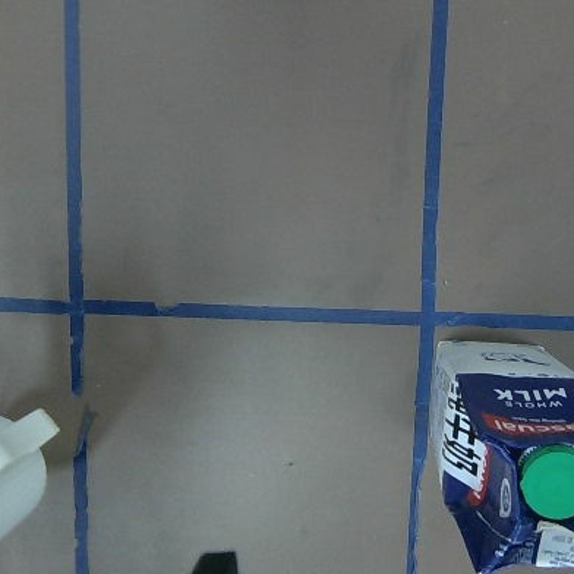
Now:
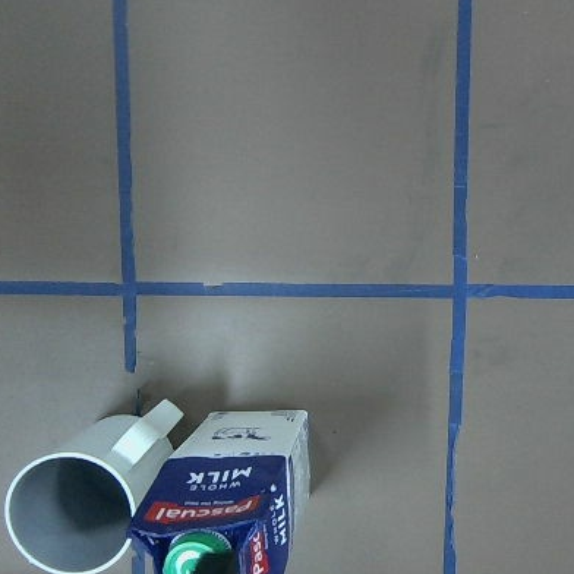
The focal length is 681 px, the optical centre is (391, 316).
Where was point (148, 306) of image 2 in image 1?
[96, 326]
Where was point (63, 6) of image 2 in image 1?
[11, 5]
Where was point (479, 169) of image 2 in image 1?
[451, 189]
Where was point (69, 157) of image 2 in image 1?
[15, 166]
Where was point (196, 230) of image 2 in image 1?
[149, 247]
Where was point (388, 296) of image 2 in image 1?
[352, 322]
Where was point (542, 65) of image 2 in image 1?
[521, 80]
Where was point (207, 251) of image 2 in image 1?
[159, 269]
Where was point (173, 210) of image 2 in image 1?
[124, 225]
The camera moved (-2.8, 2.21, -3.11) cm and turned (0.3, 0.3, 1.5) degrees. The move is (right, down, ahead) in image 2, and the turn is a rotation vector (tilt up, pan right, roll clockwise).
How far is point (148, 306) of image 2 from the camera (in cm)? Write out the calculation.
Same point in image 1: (96, 326)
Lens distortion: small
With the camera's turn undone = (96, 326) rotated by (-0.3, -0.3, -1.5) degrees = (92, 337)
Parallax in x = 92 - 148 = -56 px
Pixels from centre = 92 - 391 = -299 px
Depth = (focal length * move right - pixels from centre * move ahead) / parallax = (681 * (-2.8) - (-299) * (-3.11)) / (-56) = (-1906.8 - 929.89) / (-56) = -2836.69 / (-56) = 50.7 cm
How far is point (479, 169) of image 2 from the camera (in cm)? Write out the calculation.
Same point in image 1: (451, 189)
Lens distortion: small
With the camera's turn undone = (451, 189) rotated by (-0.3, -0.3, -1.5) degrees = (444, 191)
Parallax in x = 444 - 479 = -35 px
Pixels from centre = 444 - 391 = 53 px
Depth = (focal length * move right - pixels from centre * move ahead) / parallax = (681 * (-2.8) - 53 * (-3.11)) / (-35) = (-1906.8 - (-164.83)) / (-35) = -1741.97 / (-35) = 49.8 cm
